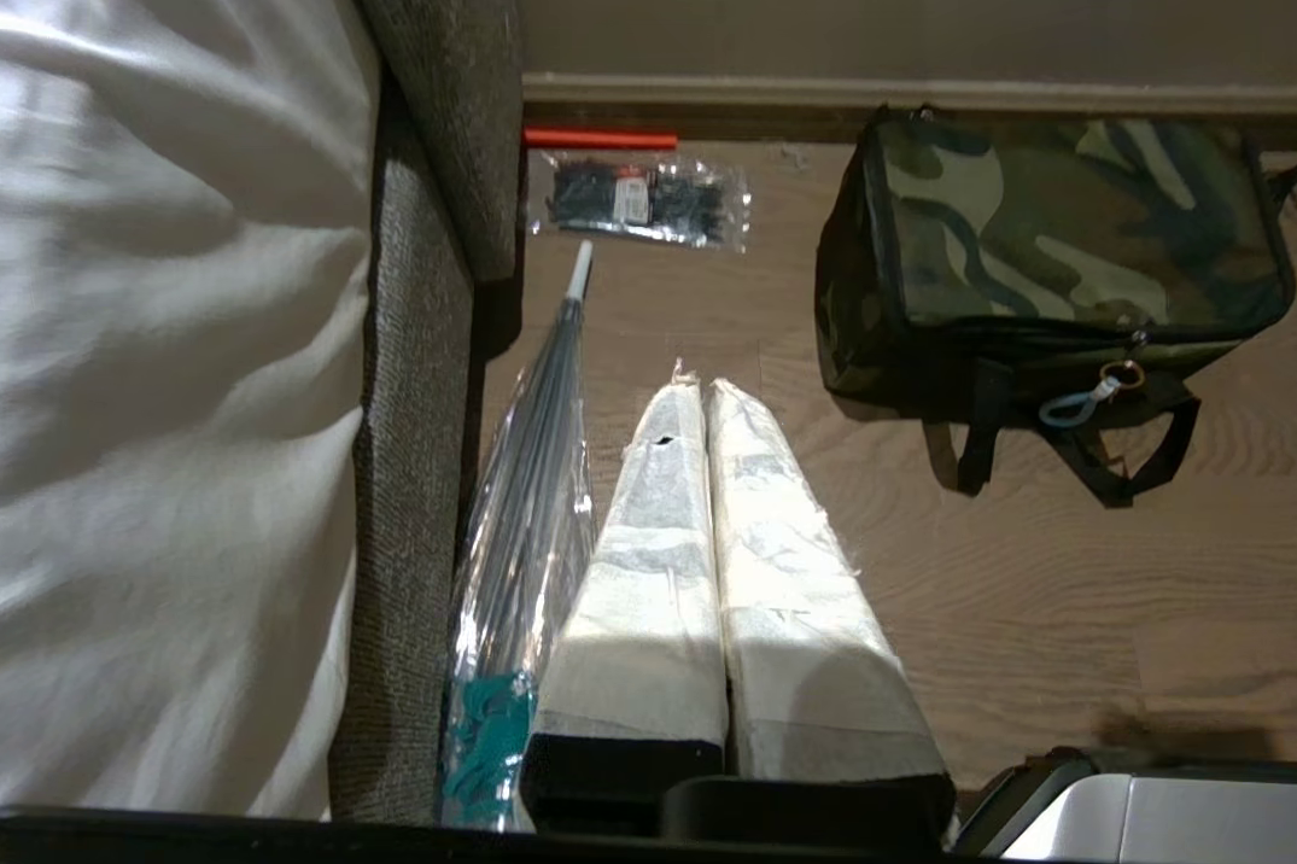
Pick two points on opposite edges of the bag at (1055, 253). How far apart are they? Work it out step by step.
Physical size ~ 27.6 cm
Endpoints: (1047, 439), (1062, 121)
Apparent size = sqrt((1062 - 1047)**2 + (439 - 121)**2) = 318 px
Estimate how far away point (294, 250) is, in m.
0.309
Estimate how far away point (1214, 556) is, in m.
0.688
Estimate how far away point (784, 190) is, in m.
0.813
